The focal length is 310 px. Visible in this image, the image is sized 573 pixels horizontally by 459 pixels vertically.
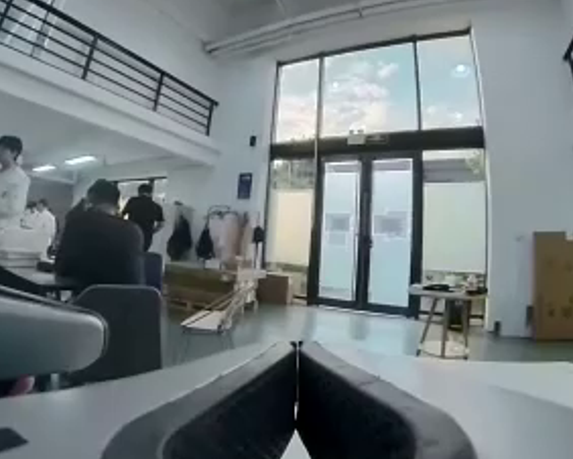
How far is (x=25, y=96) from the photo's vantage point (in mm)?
2572

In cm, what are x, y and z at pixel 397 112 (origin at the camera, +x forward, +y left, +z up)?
(414.6, -163.0, 169.6)

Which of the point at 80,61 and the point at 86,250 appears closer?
the point at 86,250

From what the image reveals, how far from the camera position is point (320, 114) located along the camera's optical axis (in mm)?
4710

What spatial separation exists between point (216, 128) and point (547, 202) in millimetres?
5120

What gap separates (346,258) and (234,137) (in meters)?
2.722

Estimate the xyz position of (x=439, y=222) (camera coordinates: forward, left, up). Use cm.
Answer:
(381.4, -202.4, 6.5)

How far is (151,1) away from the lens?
3.921 m

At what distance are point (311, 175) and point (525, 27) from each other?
386.8 cm

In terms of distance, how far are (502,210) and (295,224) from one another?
2896 mm

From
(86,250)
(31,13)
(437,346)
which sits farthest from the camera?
(31,13)

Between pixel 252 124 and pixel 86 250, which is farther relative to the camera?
pixel 252 124

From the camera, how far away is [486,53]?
3.370 m

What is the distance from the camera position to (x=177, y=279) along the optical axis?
3.851m

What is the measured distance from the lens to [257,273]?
160.00 inches

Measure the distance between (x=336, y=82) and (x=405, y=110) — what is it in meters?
1.269

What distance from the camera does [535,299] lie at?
284.3 cm

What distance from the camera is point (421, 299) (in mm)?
3862

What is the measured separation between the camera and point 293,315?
394.4 centimetres

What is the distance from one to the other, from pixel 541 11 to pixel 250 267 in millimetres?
5633

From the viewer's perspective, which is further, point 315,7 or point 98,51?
point 315,7

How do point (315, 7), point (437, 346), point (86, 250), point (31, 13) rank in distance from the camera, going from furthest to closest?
point (315, 7), point (31, 13), point (437, 346), point (86, 250)

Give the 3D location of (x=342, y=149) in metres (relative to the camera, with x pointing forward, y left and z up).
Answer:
(4.481, -0.844, 1.204)
